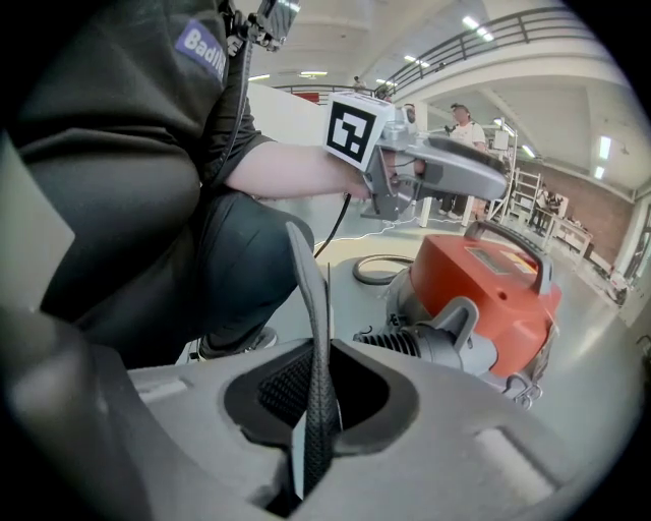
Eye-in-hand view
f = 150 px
Query: What's the 3D distance the spot at pixel (322,241) to the spot at pixel (370,174)? Use centimetres.
Result: 100.7 centimetres
Query: What's the 3D distance the spot at pixel (419,155) to the spot at pixel (423,191)? Use centimetres.
Result: 7.6 centimetres
Query: What's the 3D distance the spot at pixel (402,148) to the spot at pixel (327,165)? Use centimetres.
Result: 9.8 centimetres
Query: Need depth of the spot at pixel (322,241) from the camera. Use centimetres.
Result: 116.3 centimetres
Query: Tell me how far into the scene the spot at pixel (327,165) sits, measured from the camera. Use centimetres.
Result: 18.4 centimetres
Query: What's the range from the camera to the spot at pixel (423,191)? Use centimetres.
Result: 18.5 centimetres
Query: Estimate depth: the spot at pixel (402,148). Use centimetres.
Result: 12.6 centimetres
Query: How far is the spot at pixel (351,213) from me, looking through this camera? Use centimetres.
Result: 183.6 centimetres
